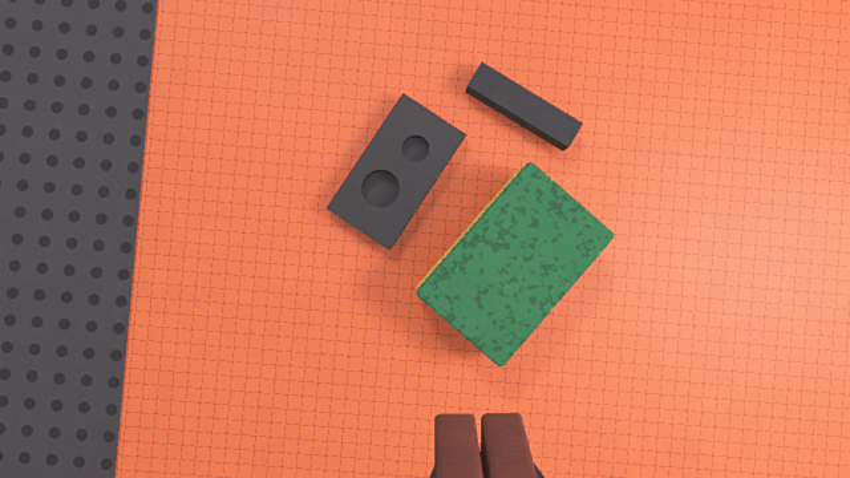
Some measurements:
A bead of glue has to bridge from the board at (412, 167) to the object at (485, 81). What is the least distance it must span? About 0.02 m
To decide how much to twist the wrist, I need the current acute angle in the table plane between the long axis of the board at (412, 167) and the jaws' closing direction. About 56 degrees
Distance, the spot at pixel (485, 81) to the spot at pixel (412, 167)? About 0.06 m
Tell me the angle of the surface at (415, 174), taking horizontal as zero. About 0 degrees
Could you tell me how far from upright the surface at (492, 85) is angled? About 90 degrees
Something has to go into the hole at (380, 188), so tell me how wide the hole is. About 0.02 m
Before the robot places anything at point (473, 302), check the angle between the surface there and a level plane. About 0 degrees
